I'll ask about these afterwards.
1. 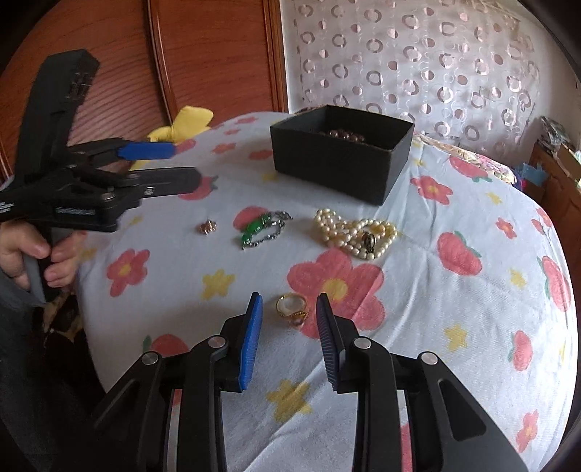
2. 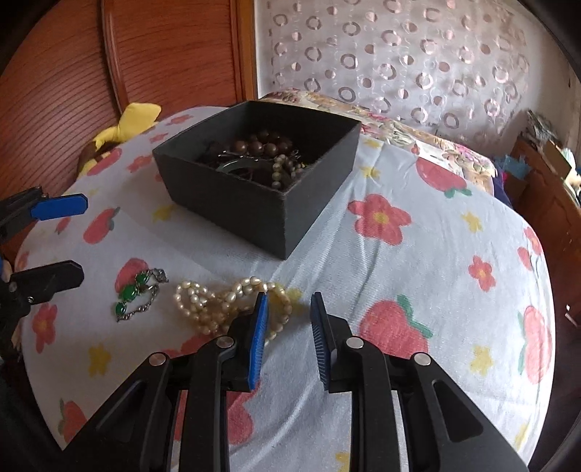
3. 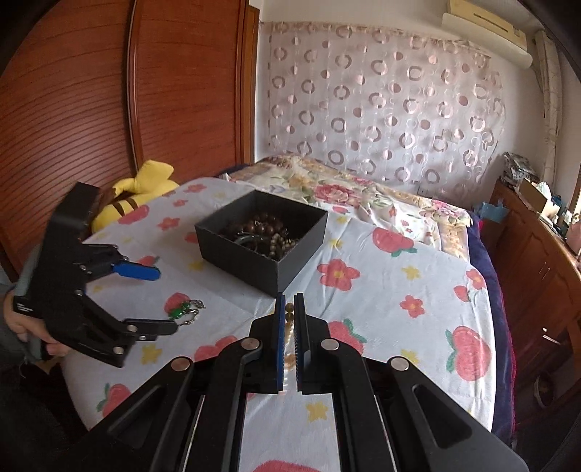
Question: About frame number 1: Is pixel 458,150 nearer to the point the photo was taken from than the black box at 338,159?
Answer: no

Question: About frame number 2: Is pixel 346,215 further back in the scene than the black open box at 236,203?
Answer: yes

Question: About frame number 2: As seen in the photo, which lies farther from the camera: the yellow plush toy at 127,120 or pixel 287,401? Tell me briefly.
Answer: It would be the yellow plush toy at 127,120.

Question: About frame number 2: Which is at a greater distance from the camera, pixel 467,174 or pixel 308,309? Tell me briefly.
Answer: Pixel 467,174.

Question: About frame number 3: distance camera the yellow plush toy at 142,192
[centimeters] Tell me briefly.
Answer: 65.0 cm or so.

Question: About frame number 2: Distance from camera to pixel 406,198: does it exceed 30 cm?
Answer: no

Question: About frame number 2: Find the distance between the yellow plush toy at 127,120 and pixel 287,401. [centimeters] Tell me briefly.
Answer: 73.9 cm or so.

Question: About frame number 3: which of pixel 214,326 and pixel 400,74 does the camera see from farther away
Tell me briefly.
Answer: Pixel 400,74 is further away.

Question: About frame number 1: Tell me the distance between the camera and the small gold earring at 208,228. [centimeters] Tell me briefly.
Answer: 19.0 cm from the camera.

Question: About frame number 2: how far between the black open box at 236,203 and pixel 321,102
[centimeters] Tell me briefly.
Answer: That's roughly 124.1 cm.

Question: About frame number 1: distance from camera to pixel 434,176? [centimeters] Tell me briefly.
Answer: Around 23.4 cm.

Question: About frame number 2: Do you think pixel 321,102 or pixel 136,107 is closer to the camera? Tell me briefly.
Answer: It's pixel 136,107.

